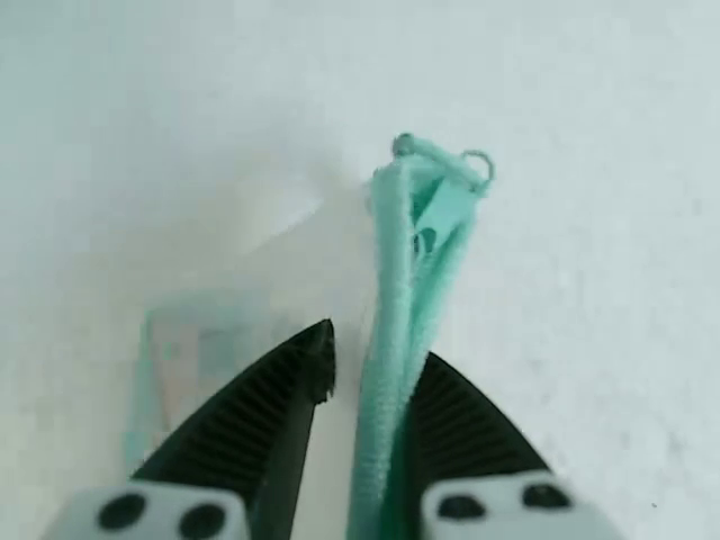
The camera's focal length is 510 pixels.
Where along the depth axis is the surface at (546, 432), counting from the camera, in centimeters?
about 24.2 centimeters
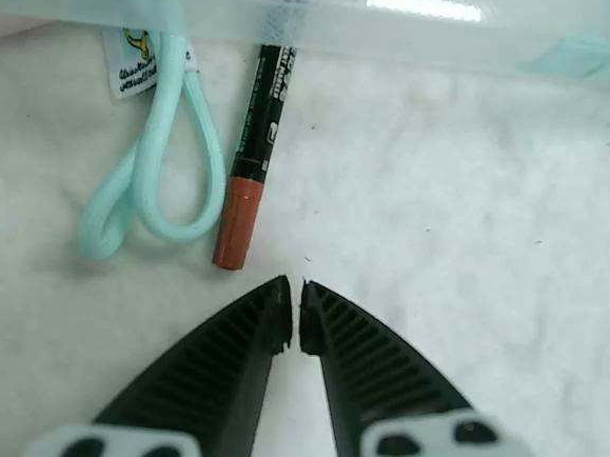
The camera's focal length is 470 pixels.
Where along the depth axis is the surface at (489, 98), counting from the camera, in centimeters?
about 17.2 centimeters
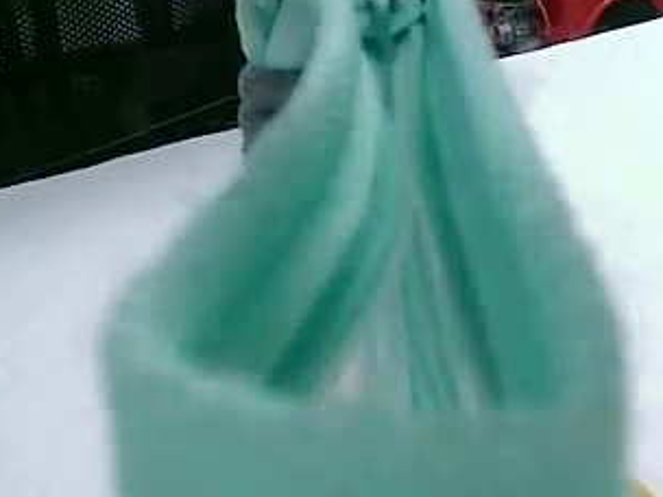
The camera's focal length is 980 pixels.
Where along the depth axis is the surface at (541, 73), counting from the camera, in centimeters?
about 57.4 centimeters
